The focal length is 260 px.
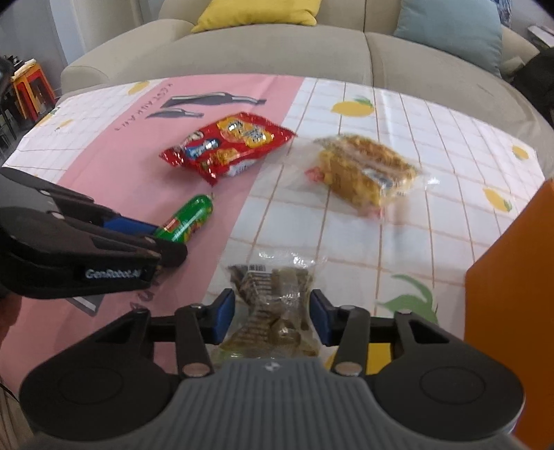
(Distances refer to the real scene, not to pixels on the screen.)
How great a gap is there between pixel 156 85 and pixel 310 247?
46.5 cm

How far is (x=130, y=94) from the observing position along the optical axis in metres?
0.41

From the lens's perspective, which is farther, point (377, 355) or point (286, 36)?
point (286, 36)

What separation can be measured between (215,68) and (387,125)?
14.43 inches

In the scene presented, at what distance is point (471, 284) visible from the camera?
0.521ft

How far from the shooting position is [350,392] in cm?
4.6

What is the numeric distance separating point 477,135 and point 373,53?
1.242 feet

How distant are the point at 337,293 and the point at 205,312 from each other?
10.5 centimetres

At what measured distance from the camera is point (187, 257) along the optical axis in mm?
194

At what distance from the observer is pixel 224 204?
22.4 cm

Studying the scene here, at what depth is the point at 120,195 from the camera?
238 mm

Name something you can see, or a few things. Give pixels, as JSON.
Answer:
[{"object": "orange box", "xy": [512, 277]}]

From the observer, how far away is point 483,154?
268mm

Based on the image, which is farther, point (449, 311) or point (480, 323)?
point (449, 311)

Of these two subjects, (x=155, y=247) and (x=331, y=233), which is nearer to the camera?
(x=155, y=247)

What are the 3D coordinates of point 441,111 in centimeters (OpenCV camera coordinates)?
(28.3, -20.5, 33.4)

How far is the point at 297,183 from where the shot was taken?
0.23 metres

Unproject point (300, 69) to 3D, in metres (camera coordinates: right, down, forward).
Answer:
(0.051, -0.314, 0.423)
